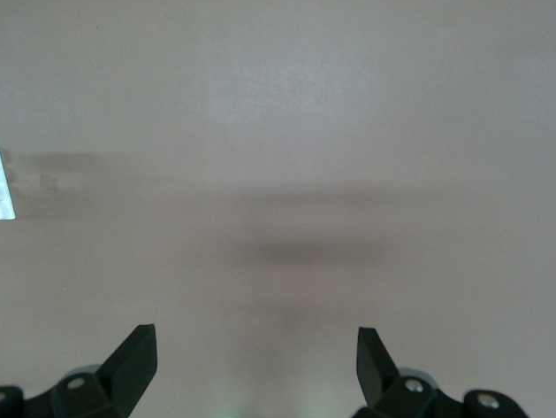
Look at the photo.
- estimated depth of the spot at pixel (114, 39): 519 mm
- more distant of the spot at pixel (258, 19) / the spot at pixel (256, 353): the spot at pixel (256, 353)
- distance between the spot at pixel (114, 39) and the spot at pixel (258, 19): 222 mm
- distance camera to the spot at pixel (207, 290): 598 mm
- range to the spot at pixel (242, 111): 530 mm
- the spot at pixel (311, 184) camera depth: 547 mm
